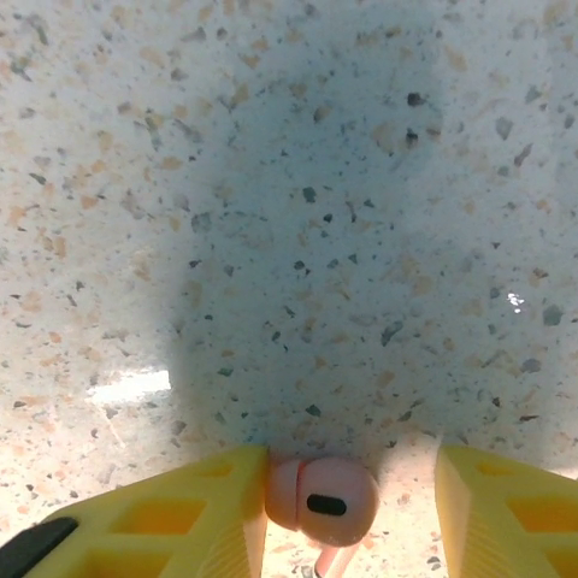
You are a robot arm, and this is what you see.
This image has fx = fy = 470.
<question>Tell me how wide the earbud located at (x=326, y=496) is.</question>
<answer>1.4cm</answer>
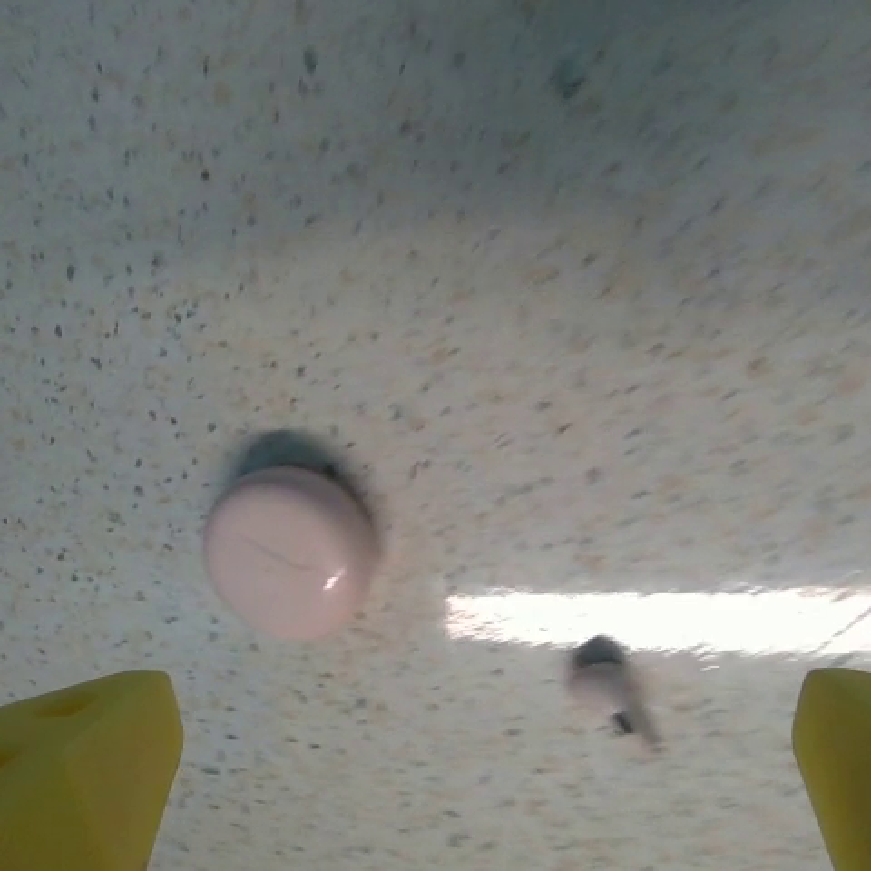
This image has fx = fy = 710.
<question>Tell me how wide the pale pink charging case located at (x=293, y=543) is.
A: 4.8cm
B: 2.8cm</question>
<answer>A</answer>
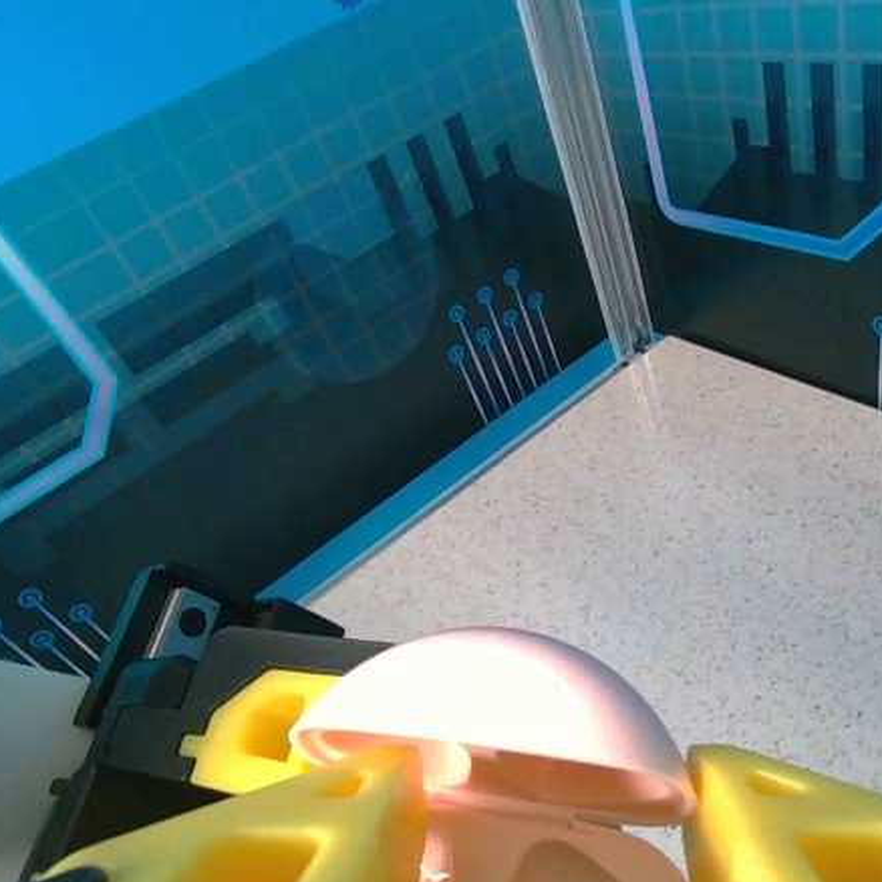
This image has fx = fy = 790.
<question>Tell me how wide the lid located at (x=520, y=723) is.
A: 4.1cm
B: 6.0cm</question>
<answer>A</answer>
